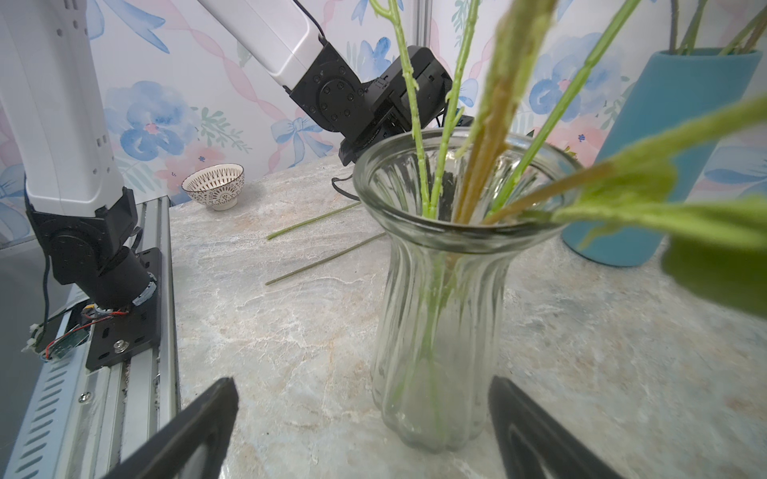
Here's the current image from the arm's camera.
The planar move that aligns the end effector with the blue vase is 29 cm to the right and 9 cm up.
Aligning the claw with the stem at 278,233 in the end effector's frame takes 14 cm to the left and 11 cm down.
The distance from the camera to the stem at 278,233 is 47 cm.
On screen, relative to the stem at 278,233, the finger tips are lower.
